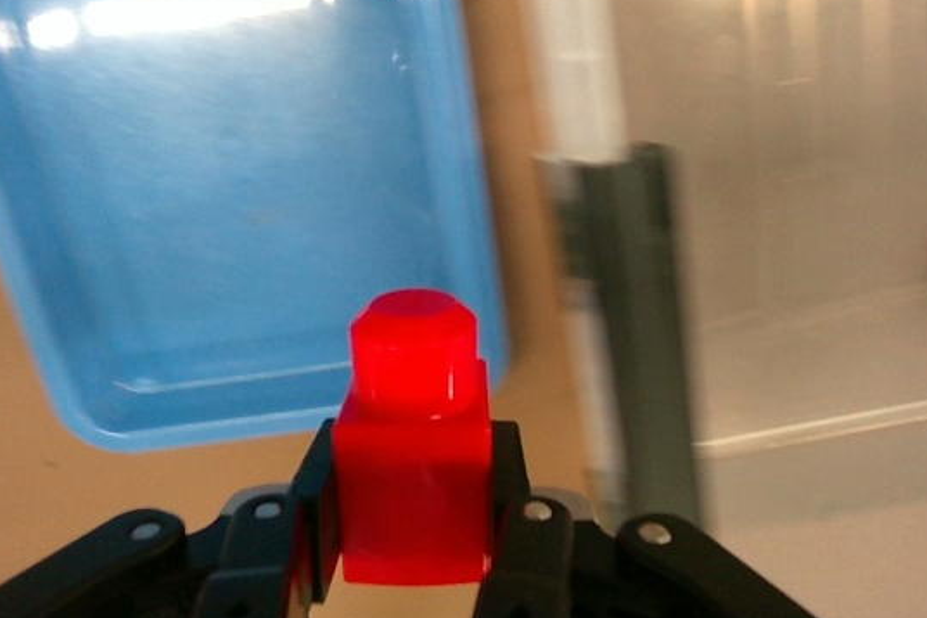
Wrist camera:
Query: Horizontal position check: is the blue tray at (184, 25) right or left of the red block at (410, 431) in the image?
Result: left
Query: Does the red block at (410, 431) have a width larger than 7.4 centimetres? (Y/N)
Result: N
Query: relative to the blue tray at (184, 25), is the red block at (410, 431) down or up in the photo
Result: down
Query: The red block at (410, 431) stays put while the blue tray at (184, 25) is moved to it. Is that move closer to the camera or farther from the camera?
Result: closer
